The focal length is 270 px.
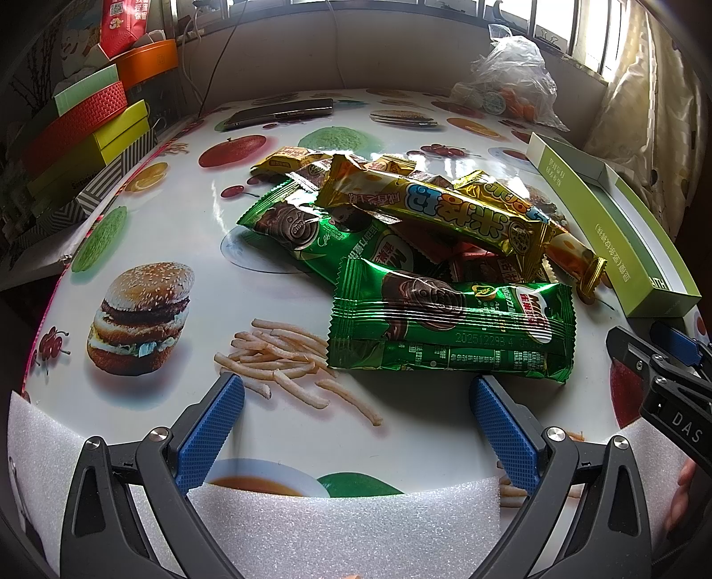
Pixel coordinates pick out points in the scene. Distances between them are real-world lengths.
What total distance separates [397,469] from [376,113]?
15.97 inches

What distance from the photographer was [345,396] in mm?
112

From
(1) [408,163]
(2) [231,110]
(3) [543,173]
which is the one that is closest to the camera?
(1) [408,163]

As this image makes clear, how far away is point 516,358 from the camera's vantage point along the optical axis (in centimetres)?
10.1

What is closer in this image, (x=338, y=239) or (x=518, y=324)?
(x=518, y=324)

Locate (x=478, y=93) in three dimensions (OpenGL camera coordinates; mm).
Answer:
(236, 390, -371)

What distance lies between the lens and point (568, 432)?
0.093 m

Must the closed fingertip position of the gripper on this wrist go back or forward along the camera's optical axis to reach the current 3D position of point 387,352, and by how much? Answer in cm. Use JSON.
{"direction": "back", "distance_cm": 2.1}

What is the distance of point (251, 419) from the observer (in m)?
0.105

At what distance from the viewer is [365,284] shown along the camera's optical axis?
125mm

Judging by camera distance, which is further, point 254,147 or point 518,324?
point 254,147

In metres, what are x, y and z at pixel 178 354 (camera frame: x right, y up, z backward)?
(-0.093, -0.029, -0.121)

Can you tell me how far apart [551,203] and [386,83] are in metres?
0.457

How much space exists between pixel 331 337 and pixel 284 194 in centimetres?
10.7

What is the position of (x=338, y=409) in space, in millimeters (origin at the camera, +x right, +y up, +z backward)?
(-7, -46, -108)

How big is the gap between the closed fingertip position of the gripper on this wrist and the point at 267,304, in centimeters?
5.5

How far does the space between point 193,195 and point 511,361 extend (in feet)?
0.871

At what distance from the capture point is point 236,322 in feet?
0.433

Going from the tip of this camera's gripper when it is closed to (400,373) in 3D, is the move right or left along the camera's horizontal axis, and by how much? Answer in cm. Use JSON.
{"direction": "right", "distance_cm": 2.1}

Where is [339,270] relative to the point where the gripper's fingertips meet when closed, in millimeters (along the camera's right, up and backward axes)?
(-7, 49, -3)

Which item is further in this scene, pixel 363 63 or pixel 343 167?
pixel 363 63

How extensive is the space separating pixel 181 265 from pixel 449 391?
17.5 centimetres

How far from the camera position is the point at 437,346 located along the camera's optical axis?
0.106 meters

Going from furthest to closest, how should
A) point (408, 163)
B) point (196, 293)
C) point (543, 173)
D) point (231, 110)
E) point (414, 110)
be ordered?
point (231, 110), point (414, 110), point (543, 173), point (408, 163), point (196, 293)

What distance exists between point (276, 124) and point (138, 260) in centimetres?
25.5

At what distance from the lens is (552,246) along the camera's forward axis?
144 millimetres

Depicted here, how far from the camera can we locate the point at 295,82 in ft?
1.425
